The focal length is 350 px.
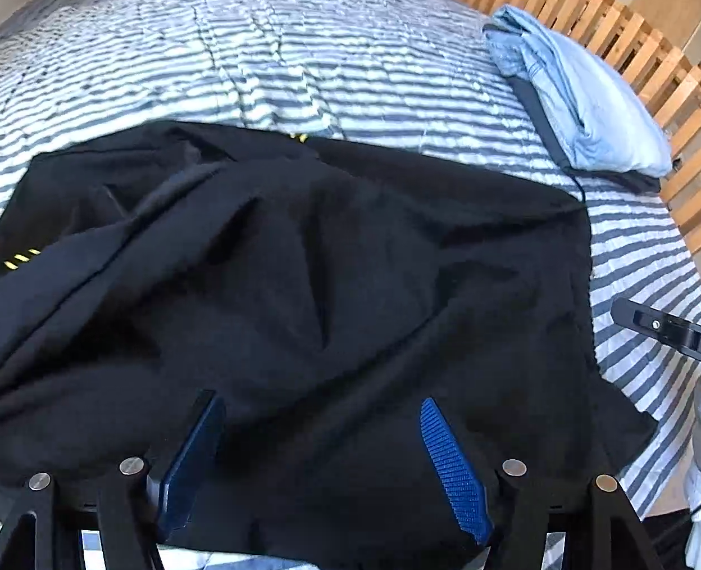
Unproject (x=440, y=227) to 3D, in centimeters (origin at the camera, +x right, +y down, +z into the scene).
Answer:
(5.6, -3.5, 20.8)

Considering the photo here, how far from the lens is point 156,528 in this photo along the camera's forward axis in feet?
0.165

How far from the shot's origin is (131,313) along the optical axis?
146 millimetres

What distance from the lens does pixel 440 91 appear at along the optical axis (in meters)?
0.312

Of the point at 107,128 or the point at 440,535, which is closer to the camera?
the point at 440,535

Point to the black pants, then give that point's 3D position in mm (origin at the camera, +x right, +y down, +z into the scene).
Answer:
[266,280], at (-41, -2, 165)

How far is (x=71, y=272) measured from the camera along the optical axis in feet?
0.427

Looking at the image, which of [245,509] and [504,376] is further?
[504,376]

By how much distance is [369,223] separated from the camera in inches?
7.57

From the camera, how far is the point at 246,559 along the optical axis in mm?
134

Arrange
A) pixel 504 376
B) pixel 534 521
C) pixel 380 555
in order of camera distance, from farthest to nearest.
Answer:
1. pixel 504 376
2. pixel 380 555
3. pixel 534 521

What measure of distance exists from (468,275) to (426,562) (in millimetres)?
166

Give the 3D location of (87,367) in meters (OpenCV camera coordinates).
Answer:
(-0.128, 0.040, 0.129)

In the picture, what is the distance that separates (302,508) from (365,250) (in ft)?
0.447

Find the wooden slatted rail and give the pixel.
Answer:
(631, 33)

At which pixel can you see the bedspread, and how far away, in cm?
(238,61), 26.4 cm

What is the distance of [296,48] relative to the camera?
29.7cm

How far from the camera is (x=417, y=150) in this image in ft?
0.822

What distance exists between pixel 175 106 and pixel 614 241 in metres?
0.431

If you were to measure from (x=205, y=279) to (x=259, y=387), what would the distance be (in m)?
0.060
